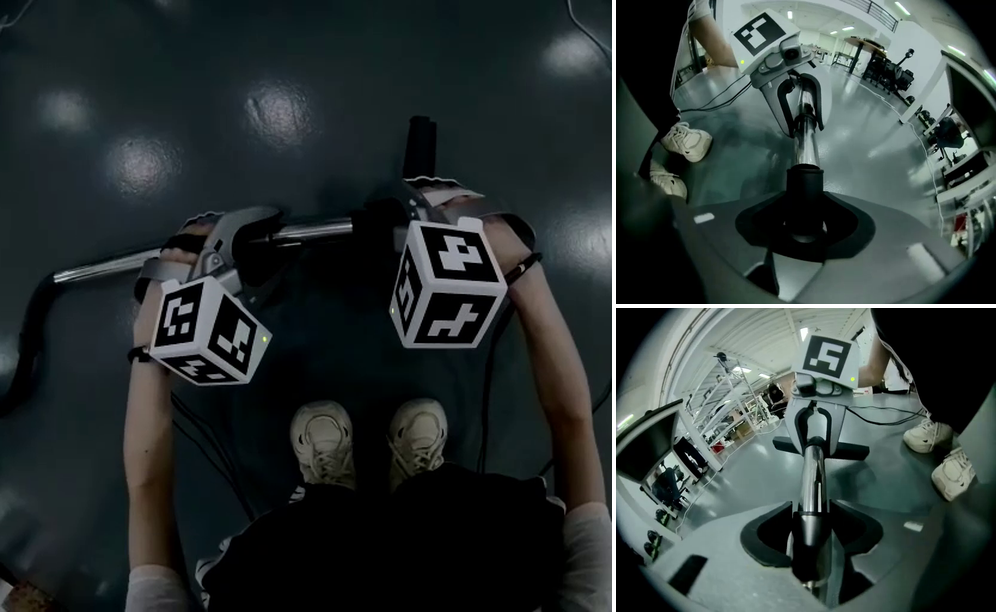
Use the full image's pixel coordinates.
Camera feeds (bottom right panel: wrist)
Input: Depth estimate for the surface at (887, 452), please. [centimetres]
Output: I'd estimate 23.0 cm.
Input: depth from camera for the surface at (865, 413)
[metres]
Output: Roughly 0.497 m from the viewpoint.
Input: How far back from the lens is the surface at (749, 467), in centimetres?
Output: The depth is 45.8 cm.
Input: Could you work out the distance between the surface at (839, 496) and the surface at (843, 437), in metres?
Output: That's roughly 0.265 m.
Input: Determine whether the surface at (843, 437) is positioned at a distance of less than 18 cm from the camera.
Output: no
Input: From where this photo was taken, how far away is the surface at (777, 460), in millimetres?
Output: Close to 420 mm.
